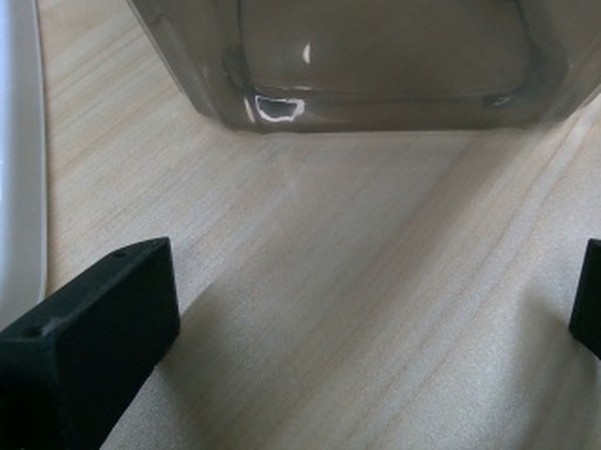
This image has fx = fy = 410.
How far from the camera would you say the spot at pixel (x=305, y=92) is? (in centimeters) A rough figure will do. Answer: 13 cm
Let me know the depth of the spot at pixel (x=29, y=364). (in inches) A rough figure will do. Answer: 2 in
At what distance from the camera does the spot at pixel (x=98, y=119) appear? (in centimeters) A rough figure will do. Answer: 13 cm
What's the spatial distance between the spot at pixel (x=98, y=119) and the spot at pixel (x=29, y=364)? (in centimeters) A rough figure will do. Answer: 10 cm
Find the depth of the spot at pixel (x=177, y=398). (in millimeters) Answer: 93 mm
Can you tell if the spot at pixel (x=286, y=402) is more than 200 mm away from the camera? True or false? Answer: false
